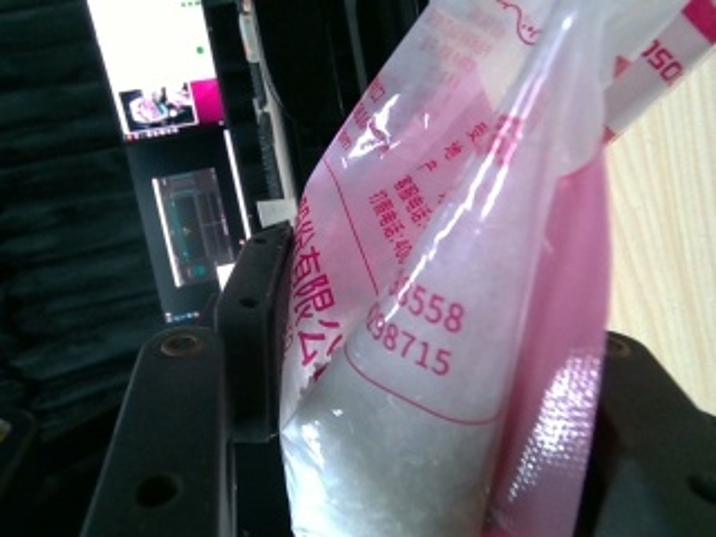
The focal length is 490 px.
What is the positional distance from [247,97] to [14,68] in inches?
44.29

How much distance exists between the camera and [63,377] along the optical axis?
7.385ft

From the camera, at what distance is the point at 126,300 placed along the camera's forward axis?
2229mm

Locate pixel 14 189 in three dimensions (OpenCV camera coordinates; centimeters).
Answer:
(-156.1, -36.2, 212.6)

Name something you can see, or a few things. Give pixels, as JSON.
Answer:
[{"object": "sugar bag", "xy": [446, 336]}]

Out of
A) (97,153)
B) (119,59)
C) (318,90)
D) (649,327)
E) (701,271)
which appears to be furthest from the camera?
(97,153)

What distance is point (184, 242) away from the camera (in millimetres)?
1914

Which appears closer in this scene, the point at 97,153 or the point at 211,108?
the point at 211,108

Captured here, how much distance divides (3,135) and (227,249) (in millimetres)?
1197

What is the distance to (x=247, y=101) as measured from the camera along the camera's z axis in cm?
186.9

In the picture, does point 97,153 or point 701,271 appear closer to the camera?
point 701,271

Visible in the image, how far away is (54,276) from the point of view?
2193 mm

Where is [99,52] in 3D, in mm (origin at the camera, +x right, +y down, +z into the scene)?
(-998, -834, 1821)

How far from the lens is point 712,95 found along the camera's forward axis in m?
0.249

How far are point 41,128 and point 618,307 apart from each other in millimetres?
2464

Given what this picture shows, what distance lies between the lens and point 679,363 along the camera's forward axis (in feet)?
1.003

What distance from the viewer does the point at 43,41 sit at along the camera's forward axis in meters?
2.055

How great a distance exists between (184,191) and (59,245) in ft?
2.542
